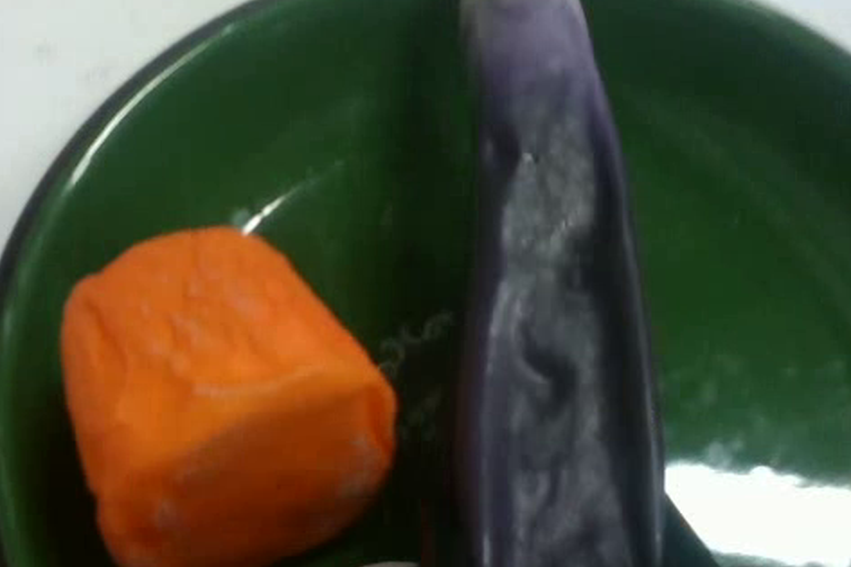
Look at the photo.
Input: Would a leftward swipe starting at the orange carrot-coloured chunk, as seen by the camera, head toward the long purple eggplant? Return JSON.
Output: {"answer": "no"}
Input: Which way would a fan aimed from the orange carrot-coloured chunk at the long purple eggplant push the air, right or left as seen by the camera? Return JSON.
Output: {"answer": "right"}
